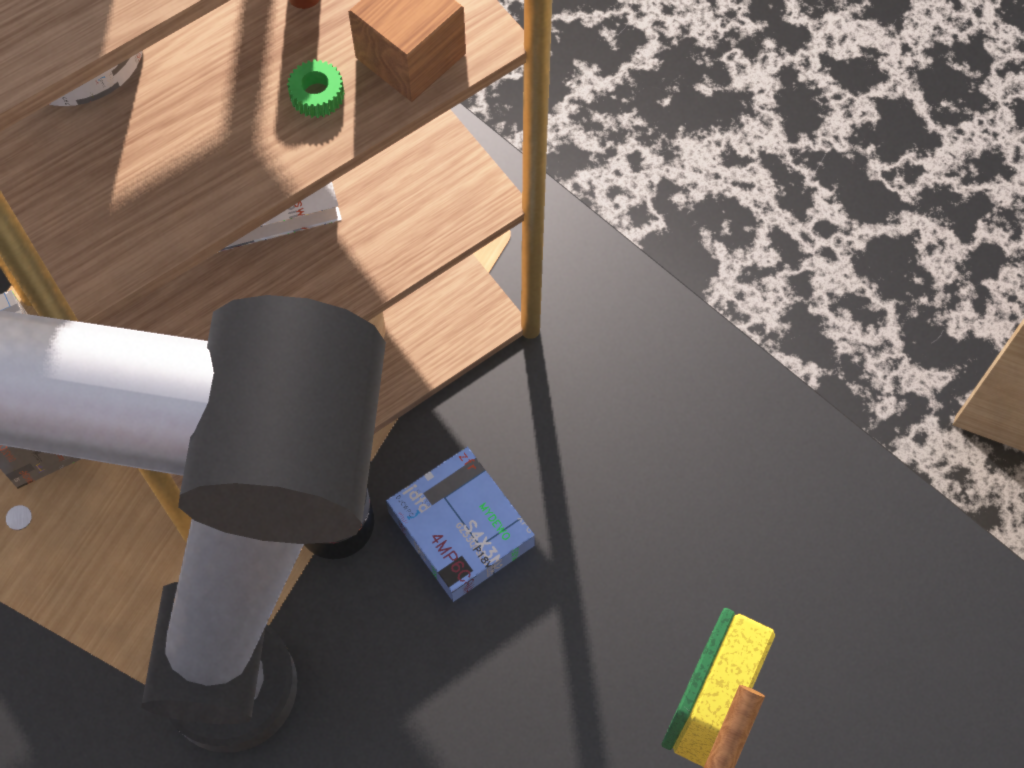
Euclidean the cube at pixel x=408, y=40–the gear at pixel x=312, y=77 ... 7.0 cm
measured depth of the gear at pixel x=312, y=77 ... 88.4 cm
depth margin the box at pixel x=460, y=523 over the sponge at pixel x=717, y=684 ... 44.8 cm
